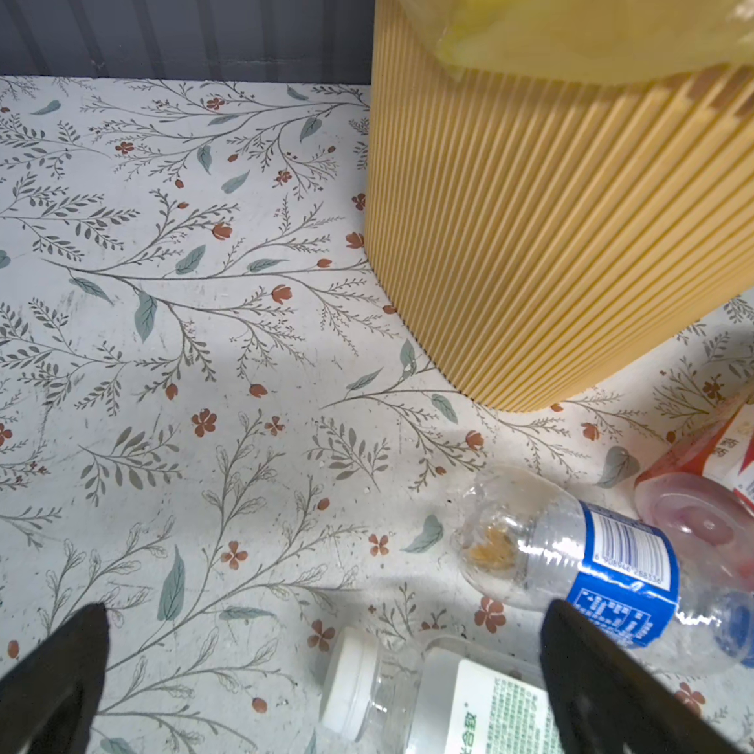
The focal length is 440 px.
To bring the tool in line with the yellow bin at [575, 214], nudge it right.
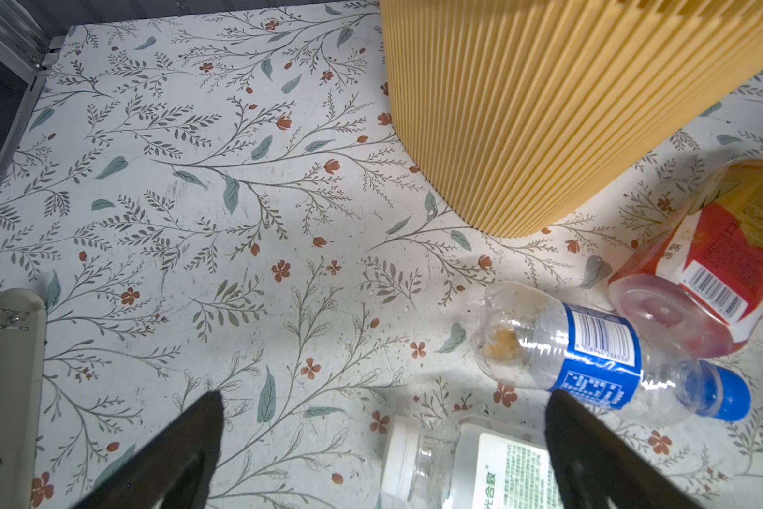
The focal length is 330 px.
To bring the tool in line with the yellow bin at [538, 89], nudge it right.
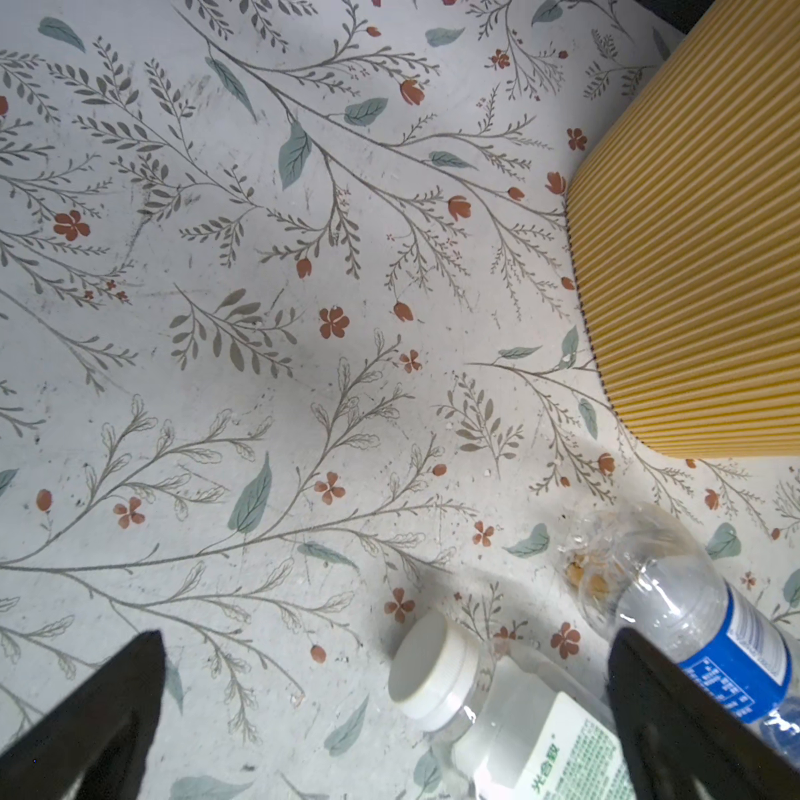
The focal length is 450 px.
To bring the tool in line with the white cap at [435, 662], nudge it right.
